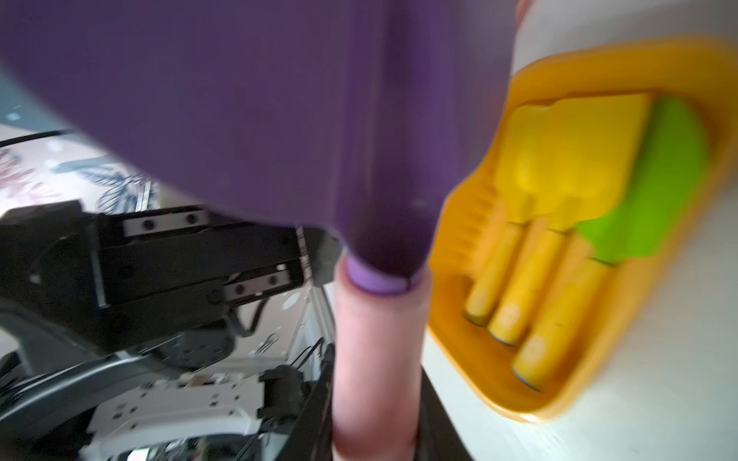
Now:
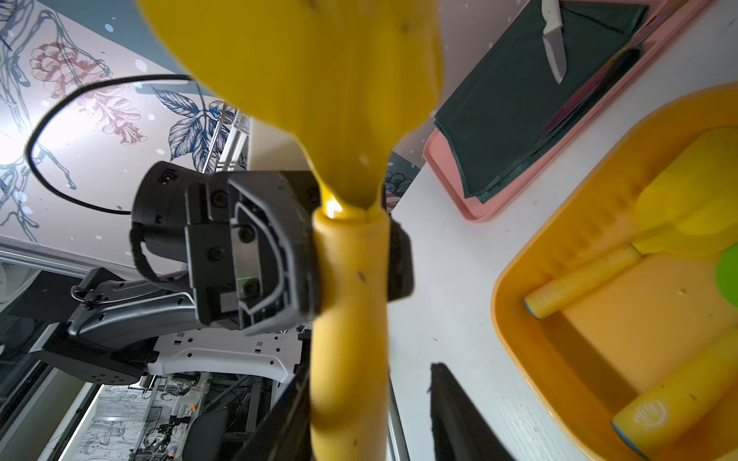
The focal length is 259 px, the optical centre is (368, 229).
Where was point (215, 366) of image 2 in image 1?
[164, 434]
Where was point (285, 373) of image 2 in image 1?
[248, 421]
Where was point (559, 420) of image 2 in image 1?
[473, 385]
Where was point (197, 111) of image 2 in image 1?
[123, 178]
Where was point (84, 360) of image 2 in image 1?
moved
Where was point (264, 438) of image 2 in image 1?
on the gripper
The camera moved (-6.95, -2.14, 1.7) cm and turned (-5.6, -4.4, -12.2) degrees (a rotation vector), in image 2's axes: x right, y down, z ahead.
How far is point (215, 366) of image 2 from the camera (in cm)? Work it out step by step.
In image 1: (164, 434)
Lens distortion: small, but non-square pixels can throw off triangulation
Depth ≈ 34.4 cm
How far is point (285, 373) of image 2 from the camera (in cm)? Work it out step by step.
In image 1: (248, 421)
Lens distortion: small, but non-square pixels can throw off triangulation
Depth ≈ 37.2 cm
